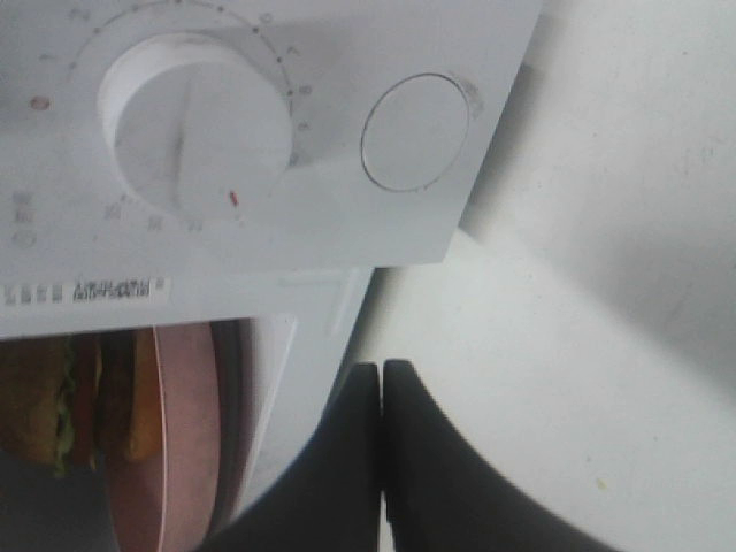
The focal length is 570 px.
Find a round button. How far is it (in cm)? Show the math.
Location: (415, 133)
Edges: (375, 182), (453, 84)
Size in pixels = √((453 − 375)² + (182 − 84)²) = 125 px
True size ≈ 3.3 cm
Distance from the camera = focal length × true size / size in pixels = 570 × 3.3 / 125 = 15.0 cm
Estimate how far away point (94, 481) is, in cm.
35.2
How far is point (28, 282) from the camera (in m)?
0.131
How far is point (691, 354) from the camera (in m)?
0.133
